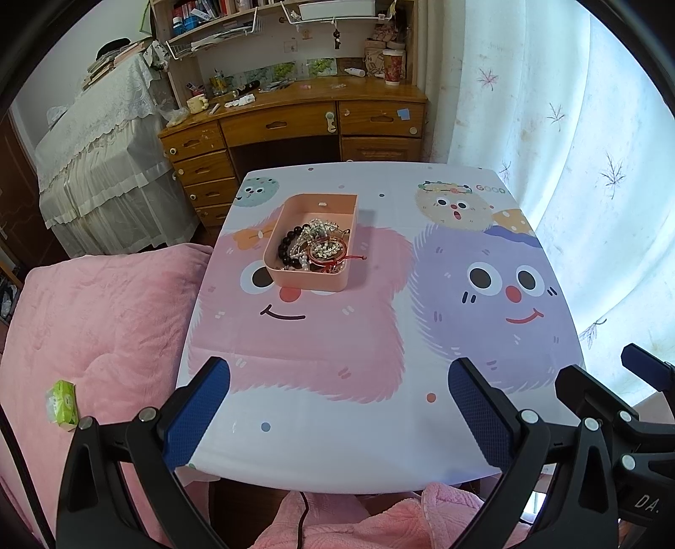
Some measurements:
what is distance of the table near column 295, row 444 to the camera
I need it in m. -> I'd say 0.276 meters.
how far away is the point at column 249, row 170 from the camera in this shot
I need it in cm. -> That's 116.1 centimeters.
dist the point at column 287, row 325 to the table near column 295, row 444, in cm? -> Around 16.6 centimeters.
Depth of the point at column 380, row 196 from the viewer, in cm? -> About 51.1 centimeters.
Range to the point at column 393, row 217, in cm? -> The camera is 47.3 centimeters from the point at column 393, row 217.
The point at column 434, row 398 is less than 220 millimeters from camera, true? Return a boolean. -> False
